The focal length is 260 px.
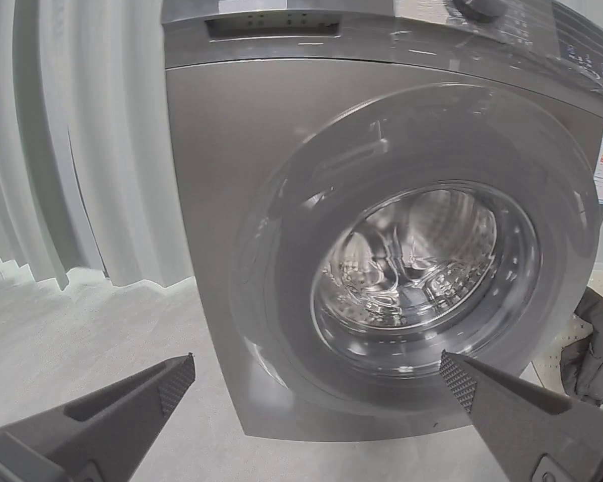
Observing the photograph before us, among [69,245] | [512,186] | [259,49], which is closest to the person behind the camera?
[259,49]

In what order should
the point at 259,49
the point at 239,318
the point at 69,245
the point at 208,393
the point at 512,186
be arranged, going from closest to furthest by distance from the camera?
the point at 259,49, the point at 512,186, the point at 239,318, the point at 208,393, the point at 69,245

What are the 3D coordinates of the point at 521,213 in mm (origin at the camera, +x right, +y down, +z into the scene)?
(245, -28, 235)

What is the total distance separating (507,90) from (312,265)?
0.27 meters

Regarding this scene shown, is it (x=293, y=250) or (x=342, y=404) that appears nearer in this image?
(x=293, y=250)

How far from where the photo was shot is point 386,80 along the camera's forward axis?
19.9 cm

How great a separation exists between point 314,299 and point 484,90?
289 mm

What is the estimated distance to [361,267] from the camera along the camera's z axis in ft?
2.00

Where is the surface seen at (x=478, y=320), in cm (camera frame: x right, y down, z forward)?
(28.0, 13.1, 35.8)

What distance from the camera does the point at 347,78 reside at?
201 millimetres

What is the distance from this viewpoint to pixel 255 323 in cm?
30.0

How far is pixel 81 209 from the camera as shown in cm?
82.9

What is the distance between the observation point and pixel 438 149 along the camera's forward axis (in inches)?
8.43

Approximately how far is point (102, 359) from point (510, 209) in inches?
42.31

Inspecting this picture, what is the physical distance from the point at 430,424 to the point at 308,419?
10.93 inches

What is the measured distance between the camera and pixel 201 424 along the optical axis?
557 mm

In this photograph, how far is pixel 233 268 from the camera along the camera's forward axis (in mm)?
268

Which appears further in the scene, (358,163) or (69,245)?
(69,245)

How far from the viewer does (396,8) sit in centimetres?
16.2

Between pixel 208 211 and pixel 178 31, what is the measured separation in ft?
0.60

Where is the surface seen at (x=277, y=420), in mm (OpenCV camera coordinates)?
(-51, 366, 472)

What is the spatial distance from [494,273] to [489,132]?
0.25 metres

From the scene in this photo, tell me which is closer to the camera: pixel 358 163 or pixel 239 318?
pixel 358 163
